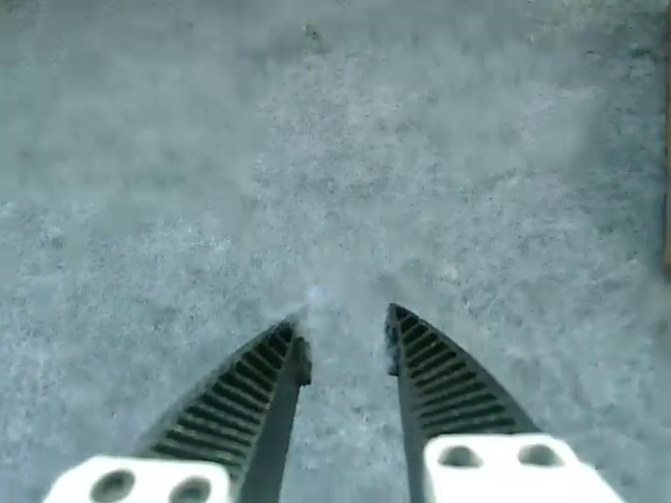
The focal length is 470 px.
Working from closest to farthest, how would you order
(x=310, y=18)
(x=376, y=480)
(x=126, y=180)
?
(x=376, y=480) < (x=126, y=180) < (x=310, y=18)

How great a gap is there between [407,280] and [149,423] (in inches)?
4.24

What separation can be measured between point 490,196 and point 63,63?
0.248 meters

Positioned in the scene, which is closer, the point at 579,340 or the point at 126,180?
the point at 579,340

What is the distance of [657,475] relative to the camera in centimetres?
14.2

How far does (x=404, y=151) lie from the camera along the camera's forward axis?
20.9 centimetres

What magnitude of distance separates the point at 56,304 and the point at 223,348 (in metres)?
0.079

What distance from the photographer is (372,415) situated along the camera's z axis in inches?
6.34

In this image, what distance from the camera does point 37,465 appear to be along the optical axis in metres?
0.169

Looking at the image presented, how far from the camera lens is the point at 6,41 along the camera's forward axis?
292mm

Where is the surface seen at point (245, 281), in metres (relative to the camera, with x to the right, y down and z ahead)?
(-0.036, 0.012, 0.191)

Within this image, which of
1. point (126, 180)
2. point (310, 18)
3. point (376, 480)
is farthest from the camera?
point (310, 18)

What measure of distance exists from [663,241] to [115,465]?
0.616 ft

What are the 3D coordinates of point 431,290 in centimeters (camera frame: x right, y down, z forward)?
(3.6, 1.5, 17.8)

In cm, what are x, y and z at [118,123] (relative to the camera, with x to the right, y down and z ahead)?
(-11.0, -6.5, 24.3)

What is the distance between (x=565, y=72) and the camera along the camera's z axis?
0.712 feet

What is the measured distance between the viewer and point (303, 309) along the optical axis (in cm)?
18.2

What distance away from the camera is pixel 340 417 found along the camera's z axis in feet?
0.532

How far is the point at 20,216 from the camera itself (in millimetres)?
224

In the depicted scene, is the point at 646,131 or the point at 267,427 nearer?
the point at 267,427

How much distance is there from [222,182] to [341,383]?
4.17 inches

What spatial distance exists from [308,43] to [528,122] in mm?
119

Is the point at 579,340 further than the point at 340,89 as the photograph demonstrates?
No
